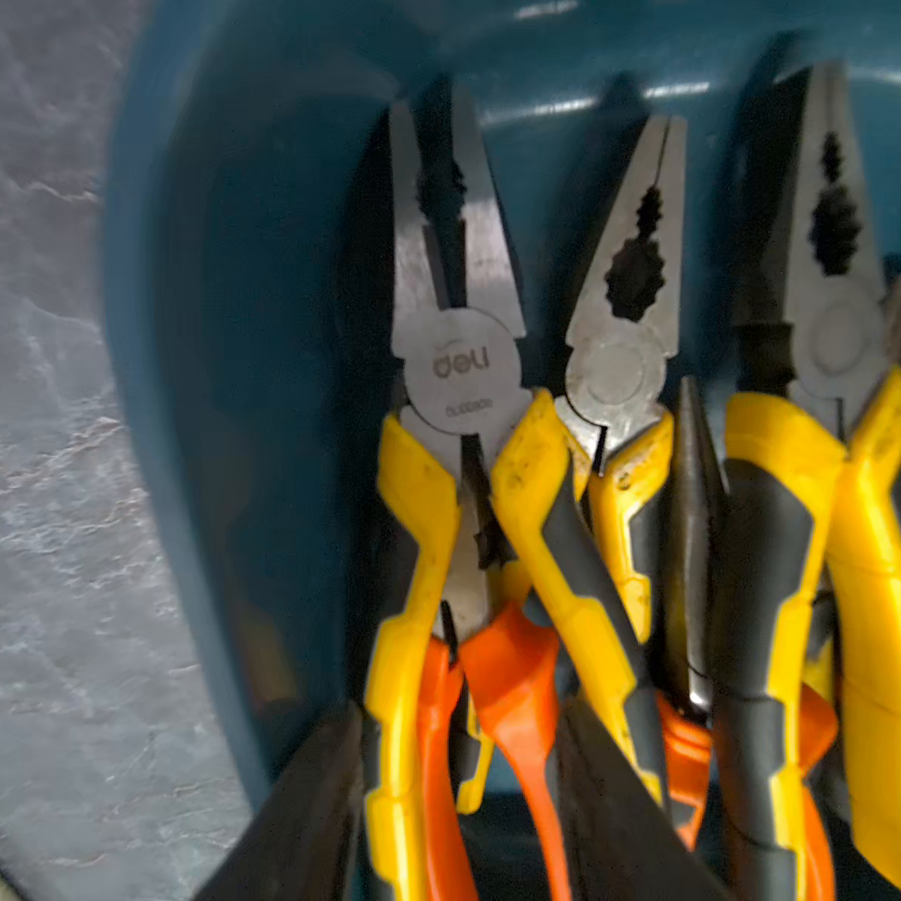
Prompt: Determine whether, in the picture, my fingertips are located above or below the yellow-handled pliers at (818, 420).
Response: below

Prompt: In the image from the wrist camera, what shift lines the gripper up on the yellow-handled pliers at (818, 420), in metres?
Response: 0.071 metres to the right and 0.048 metres up

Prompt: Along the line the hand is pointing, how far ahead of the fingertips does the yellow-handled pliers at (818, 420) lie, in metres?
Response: 0.026 metres

